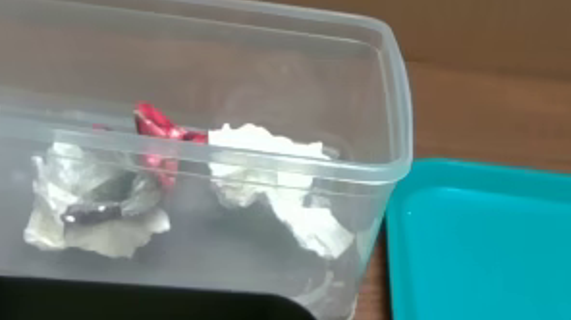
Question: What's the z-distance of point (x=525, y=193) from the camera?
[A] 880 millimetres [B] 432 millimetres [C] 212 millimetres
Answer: B

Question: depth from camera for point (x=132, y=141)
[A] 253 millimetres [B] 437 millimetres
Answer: A

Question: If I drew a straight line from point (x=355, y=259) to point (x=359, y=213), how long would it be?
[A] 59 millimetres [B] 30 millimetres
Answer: B

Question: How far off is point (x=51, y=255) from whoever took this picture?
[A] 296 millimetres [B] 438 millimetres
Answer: A

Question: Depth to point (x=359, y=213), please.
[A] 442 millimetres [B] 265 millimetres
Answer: B

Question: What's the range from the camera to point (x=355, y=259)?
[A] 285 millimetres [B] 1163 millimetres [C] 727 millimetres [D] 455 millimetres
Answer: A

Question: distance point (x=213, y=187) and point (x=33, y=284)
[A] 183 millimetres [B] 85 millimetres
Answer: B

